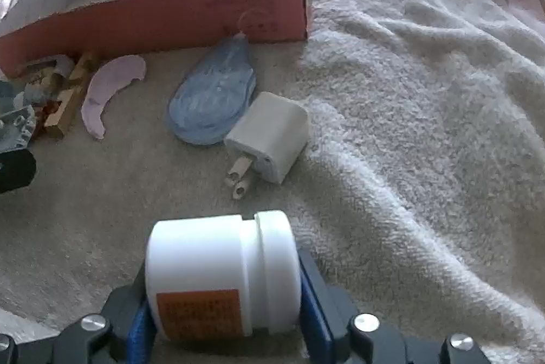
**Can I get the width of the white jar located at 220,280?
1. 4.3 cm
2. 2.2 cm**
1

